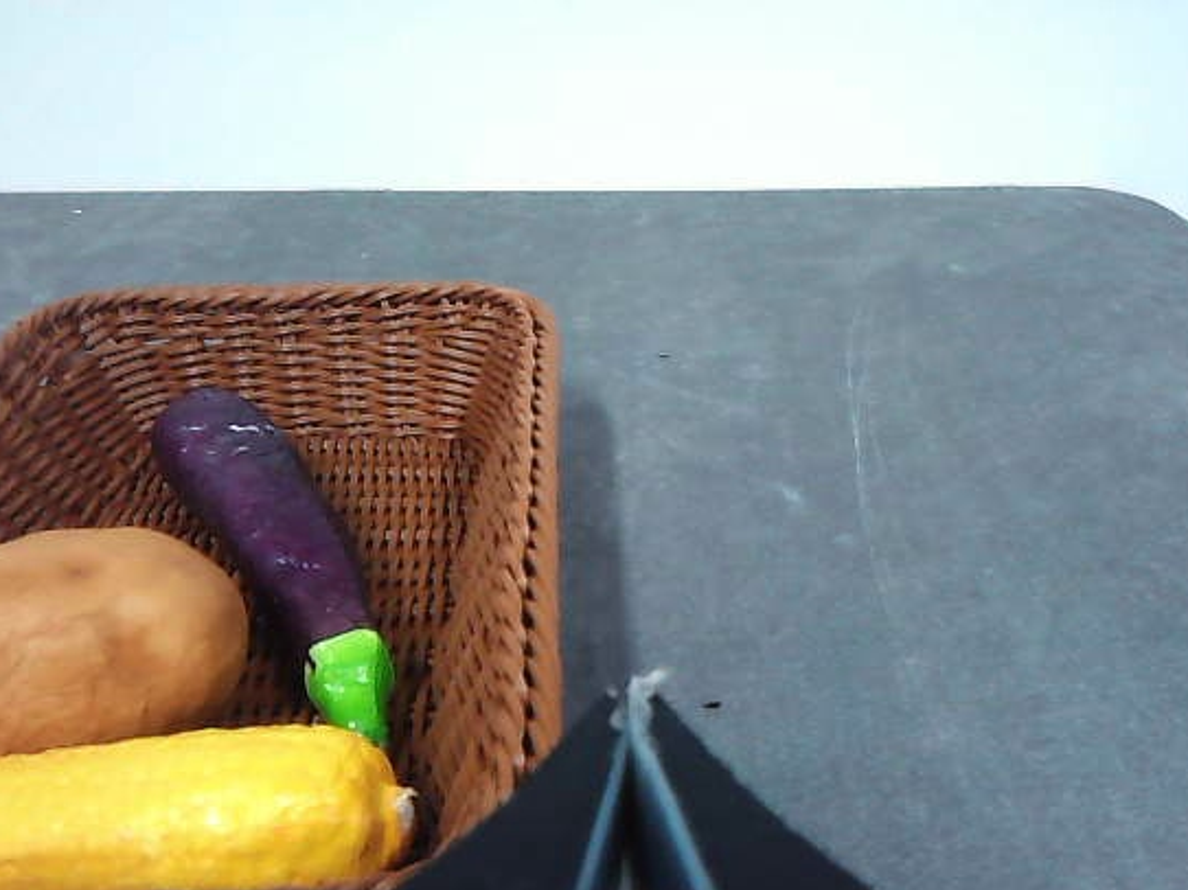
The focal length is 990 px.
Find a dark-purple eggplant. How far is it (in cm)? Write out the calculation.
Pixel: (277, 538)
Edges: (257, 588), (347, 530)
Apparent size = sqrt((347 - 257)**2 + (588 - 530)**2) = 107 px
Actual size ~ 3.1 cm
Distance = focal length * actual size / apparent size = 990 * 3.1 / 107 = 28.7 cm
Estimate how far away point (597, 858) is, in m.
0.097
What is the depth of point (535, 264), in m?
0.590
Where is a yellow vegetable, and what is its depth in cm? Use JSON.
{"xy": [141, 816], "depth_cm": 19.7}
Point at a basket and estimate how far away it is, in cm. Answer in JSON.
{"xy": [509, 529], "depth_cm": 25.5}
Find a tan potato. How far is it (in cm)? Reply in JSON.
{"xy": [64, 641], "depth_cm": 22.0}
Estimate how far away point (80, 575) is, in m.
0.228
